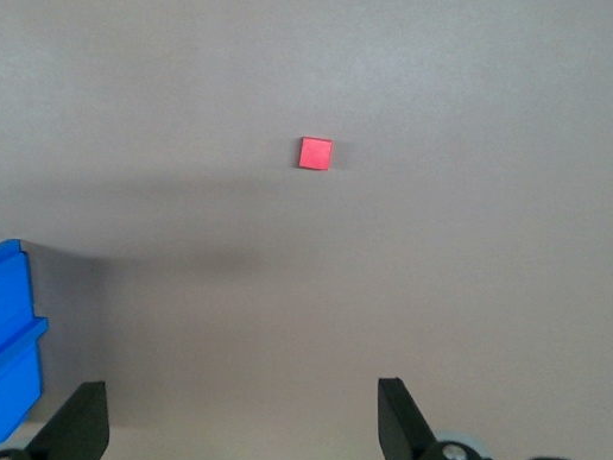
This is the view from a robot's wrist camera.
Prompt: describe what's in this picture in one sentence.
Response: a small red cube sits on a plain grey surface, with part of a blue plastic object at the left edge and two dark gripper fingers at the bottom.

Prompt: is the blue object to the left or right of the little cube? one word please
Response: left

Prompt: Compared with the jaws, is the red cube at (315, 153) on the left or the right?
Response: Right, no doubt.

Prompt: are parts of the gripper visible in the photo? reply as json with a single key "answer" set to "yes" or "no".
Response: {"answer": "yes"}

